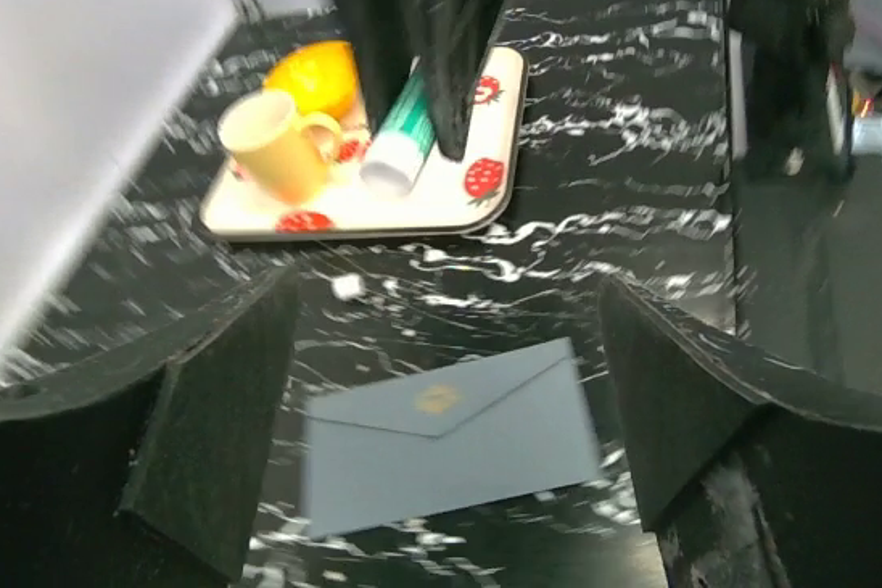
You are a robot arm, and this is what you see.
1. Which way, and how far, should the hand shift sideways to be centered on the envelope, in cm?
right 3.0
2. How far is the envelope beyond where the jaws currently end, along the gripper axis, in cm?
9.5
